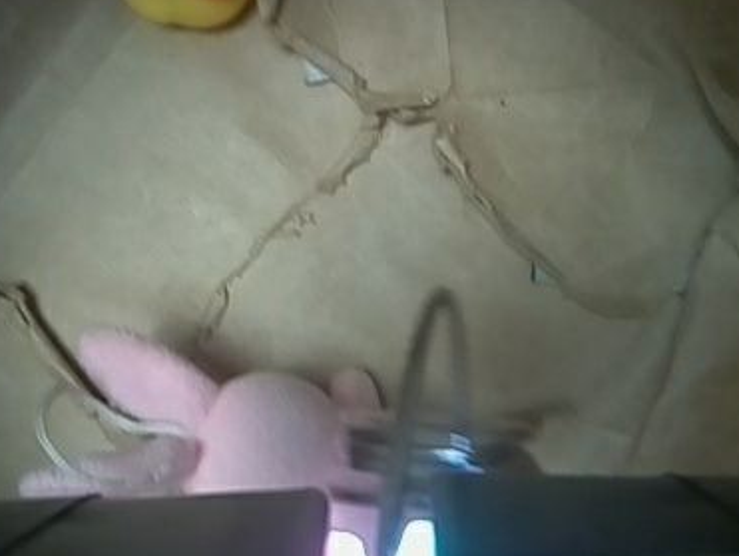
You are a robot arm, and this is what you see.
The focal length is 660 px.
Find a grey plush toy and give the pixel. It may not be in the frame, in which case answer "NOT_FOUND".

NOT_FOUND

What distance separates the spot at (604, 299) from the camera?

About 0.174 m.

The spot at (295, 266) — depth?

About 0.172 m.

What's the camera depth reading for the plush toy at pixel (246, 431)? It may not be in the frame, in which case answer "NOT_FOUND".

About 0.133 m.

